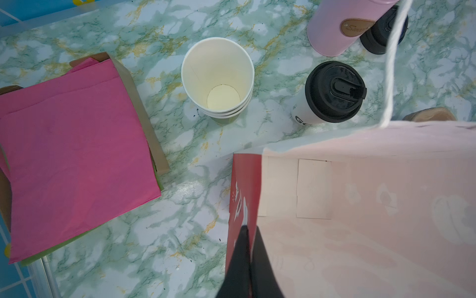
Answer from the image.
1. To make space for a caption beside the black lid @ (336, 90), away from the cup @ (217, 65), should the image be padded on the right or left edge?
right
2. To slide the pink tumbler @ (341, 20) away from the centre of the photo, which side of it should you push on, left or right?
left
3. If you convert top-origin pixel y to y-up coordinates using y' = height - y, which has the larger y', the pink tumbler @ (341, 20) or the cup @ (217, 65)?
the pink tumbler
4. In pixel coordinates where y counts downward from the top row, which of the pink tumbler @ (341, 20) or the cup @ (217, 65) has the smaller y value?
the pink tumbler
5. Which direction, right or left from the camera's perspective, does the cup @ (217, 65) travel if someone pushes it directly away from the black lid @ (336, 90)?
left
